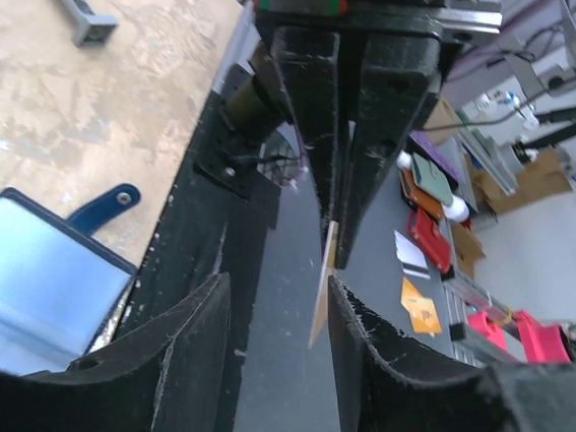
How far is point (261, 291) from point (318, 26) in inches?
11.78

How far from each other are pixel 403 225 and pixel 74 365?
2.167 ft

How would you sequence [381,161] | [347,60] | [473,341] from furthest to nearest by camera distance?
[473,341], [381,161], [347,60]

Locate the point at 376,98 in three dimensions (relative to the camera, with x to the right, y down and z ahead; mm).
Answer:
(30, -40, 134)

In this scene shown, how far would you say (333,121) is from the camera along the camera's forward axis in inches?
5.94

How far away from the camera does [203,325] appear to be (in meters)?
0.10

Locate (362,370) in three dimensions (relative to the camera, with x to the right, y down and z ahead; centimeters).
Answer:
(1.4, 2.8, 7.2)

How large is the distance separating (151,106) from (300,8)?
0.31 metres

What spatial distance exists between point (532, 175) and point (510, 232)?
1.379 ft

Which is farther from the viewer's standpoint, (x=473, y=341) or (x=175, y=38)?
(x=473, y=341)

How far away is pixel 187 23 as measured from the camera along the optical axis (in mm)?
503

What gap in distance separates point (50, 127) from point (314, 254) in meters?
0.29

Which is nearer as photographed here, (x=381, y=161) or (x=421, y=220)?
(x=381, y=161)

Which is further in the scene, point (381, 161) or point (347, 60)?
point (381, 161)

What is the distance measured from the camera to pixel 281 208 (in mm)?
469

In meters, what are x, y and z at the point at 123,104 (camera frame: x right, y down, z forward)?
(-0.156, -0.106, 0.378)

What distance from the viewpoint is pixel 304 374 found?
384mm

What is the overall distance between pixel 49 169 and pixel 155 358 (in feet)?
0.93

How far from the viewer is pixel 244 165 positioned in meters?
0.45

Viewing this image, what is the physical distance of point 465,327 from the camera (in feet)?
2.11

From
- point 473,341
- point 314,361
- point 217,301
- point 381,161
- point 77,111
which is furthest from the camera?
point 473,341

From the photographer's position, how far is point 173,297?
326 mm

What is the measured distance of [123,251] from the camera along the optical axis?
1.037ft
